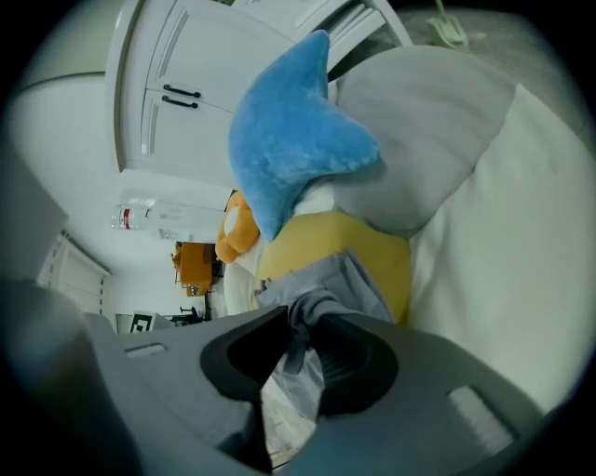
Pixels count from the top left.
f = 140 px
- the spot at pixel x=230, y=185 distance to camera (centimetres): 63
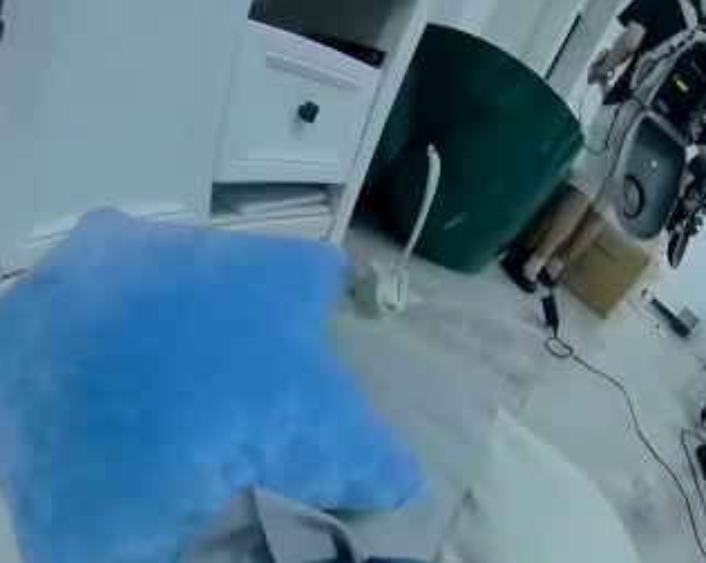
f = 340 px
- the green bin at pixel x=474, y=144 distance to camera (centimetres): 104
